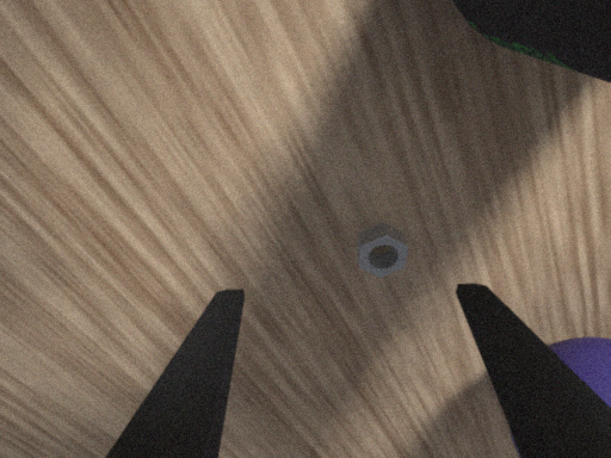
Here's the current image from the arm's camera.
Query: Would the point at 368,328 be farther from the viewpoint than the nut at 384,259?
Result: Yes.
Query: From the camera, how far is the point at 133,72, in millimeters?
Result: I'd say 108 mm.
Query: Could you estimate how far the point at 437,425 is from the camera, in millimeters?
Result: Around 202 mm.
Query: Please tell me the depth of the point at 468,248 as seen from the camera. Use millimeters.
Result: That's 140 mm.
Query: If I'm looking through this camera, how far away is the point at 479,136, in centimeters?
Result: About 11.7 cm.
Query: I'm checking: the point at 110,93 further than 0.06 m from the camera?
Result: Yes.
